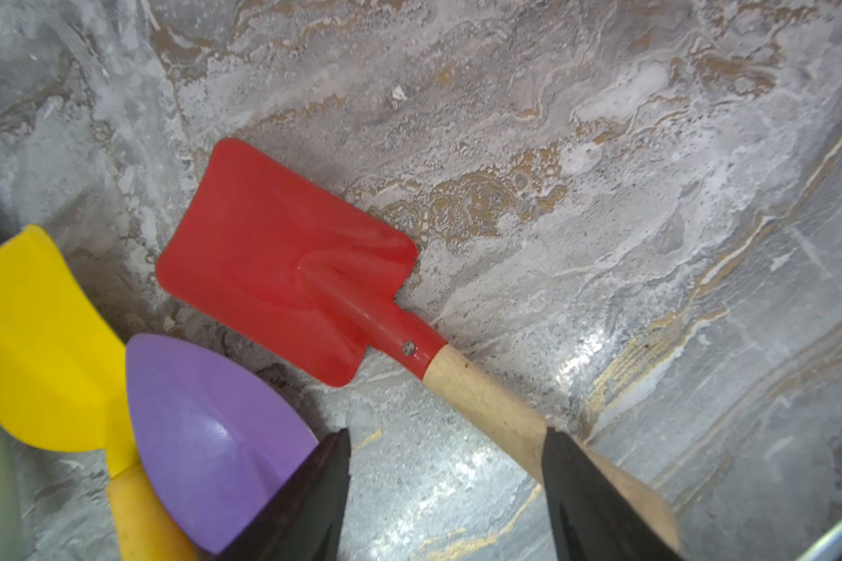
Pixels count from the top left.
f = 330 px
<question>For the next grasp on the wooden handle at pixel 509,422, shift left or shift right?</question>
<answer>The lateral correction needed for the wooden handle at pixel 509,422 is to the right.</answer>
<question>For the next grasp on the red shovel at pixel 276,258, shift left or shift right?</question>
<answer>The lateral correction needed for the red shovel at pixel 276,258 is to the left.</answer>
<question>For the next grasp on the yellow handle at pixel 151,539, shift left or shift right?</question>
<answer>The lateral correction needed for the yellow handle at pixel 151,539 is to the left.</answer>
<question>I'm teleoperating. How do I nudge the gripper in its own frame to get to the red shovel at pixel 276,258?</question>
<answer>The TCP reaches the red shovel at pixel 276,258 after a tool-frame translation of 7.5 centimetres to the left, 2.6 centimetres up and 6.4 centimetres forward.</answer>
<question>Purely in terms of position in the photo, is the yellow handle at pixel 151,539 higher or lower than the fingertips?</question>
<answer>The yellow handle at pixel 151,539 is lower in the photo.</answer>
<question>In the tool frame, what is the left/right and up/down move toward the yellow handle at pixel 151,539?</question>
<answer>The sideways and vertical offset from the gripper's axis to the yellow handle at pixel 151,539 is 12.6 centimetres to the left and 7.3 centimetres down.</answer>
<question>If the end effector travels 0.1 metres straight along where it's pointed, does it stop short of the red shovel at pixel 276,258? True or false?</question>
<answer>false</answer>
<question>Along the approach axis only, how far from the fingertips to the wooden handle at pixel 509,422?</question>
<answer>Moving straight along its axis, the tool tip reaches the level of the wooden handle at pixel 509,422 after 1.8 centimetres.</answer>
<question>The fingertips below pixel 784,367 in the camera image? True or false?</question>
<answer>True.</answer>
